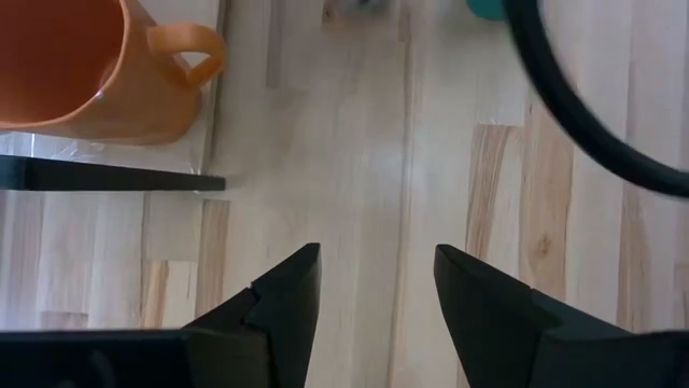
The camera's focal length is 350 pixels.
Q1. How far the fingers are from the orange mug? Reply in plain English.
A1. Estimated at 8.6 inches.

